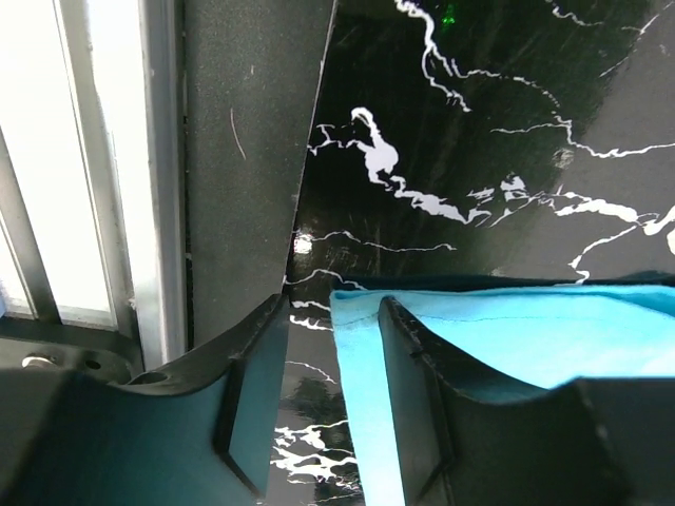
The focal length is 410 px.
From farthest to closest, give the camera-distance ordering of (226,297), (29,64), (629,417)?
(226,297) → (29,64) → (629,417)

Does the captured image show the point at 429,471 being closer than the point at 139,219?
Yes

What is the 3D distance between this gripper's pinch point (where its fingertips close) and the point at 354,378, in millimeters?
46

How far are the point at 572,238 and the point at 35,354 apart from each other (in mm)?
204

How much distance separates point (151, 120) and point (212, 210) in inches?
1.73

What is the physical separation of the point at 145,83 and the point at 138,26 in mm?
13

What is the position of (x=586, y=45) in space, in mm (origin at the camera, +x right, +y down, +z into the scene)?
(59, -50, 97)

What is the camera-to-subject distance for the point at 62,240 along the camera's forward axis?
13.5cm

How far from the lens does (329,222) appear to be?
0.425 ft

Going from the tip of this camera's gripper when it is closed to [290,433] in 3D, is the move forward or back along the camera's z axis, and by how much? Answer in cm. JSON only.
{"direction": "forward", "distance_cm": 6.2}

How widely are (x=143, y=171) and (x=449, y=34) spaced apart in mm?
90

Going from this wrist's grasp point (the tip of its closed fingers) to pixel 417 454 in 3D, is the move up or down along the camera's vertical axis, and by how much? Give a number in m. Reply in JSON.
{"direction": "down", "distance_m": 0.024}

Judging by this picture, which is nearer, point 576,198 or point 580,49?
point 580,49

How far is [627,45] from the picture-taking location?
9.7 centimetres

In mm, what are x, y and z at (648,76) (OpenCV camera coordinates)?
(77, -45, 102)

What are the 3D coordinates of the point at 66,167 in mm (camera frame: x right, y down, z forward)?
(-79, -26, 117)

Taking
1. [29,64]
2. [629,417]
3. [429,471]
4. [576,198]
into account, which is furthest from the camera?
[576,198]

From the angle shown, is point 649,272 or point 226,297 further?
point 226,297

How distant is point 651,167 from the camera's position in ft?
0.384

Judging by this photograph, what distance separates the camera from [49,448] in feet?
0.111

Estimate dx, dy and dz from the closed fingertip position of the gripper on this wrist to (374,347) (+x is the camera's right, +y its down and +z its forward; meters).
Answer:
(0.016, 0.017, 0.017)

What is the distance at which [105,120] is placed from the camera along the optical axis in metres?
0.109

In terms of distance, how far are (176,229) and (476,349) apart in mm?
124

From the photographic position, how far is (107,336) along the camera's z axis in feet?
0.532

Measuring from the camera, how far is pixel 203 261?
0.164 m

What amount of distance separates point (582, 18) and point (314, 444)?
0.211 m

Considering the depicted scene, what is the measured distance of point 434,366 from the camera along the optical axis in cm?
8.7
